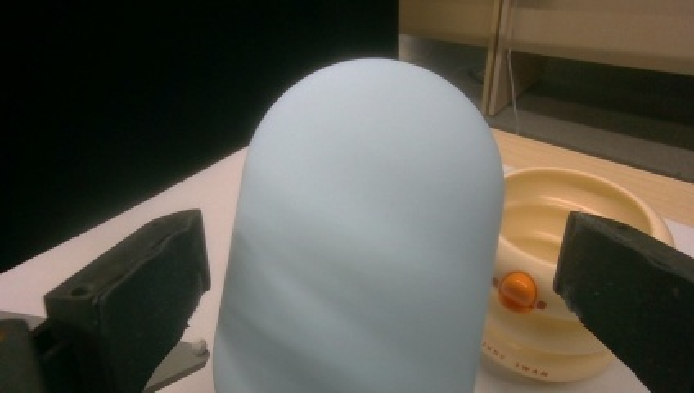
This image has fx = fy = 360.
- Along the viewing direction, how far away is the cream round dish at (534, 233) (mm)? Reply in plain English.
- 239 mm or so.
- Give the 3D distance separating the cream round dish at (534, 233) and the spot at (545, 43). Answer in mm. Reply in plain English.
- It comes to 1554 mm.
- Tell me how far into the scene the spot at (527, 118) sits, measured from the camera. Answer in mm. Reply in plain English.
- 1716 mm or so.
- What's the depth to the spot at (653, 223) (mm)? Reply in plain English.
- Its depth is about 177 mm.
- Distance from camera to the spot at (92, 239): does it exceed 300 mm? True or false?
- true
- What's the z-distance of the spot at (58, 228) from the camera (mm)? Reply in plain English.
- Approximately 896 mm.
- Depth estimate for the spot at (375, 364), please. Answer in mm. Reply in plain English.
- Roughly 83 mm.
